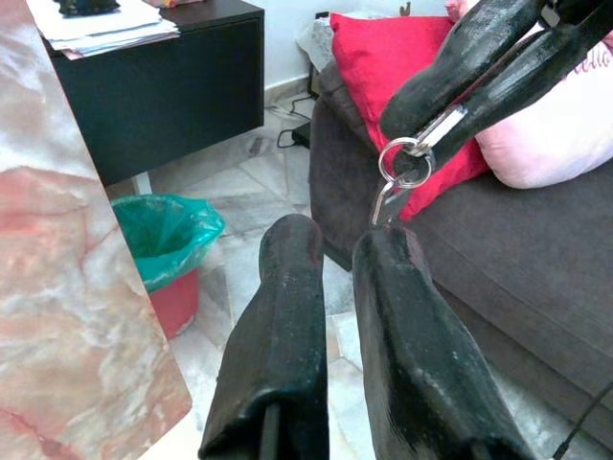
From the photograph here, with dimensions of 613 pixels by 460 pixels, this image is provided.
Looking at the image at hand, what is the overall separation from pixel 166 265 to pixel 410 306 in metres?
0.745

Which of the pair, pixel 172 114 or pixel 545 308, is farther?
pixel 172 114

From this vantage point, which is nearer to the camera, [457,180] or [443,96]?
[443,96]

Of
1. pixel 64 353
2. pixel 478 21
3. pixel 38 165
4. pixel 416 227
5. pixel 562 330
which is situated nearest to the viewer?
pixel 478 21

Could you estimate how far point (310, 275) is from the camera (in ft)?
0.254

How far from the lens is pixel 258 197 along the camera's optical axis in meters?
1.298

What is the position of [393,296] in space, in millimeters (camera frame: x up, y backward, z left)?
(-11, -66, -14)

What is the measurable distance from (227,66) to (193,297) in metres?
0.593

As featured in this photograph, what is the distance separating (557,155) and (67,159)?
0.693 m

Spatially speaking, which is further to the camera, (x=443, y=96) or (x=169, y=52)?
(x=169, y=52)

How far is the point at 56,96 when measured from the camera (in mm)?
259

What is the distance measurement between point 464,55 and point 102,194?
11.84 inches

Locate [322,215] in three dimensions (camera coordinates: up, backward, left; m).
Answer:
(0.045, -1.036, -0.031)

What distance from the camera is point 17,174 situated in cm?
26.4

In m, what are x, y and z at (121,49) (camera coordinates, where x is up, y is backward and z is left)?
(0.367, -0.761, 0.381)

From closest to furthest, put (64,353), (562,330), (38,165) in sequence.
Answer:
(38,165)
(64,353)
(562,330)

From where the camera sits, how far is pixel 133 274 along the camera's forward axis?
1.268 feet

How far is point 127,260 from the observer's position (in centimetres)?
37.1

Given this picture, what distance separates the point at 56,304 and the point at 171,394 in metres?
0.265

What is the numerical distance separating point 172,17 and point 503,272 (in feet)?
2.963

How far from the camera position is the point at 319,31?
1.639m

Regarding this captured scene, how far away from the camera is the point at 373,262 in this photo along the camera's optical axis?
8.1 cm

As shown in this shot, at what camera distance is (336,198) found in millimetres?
960
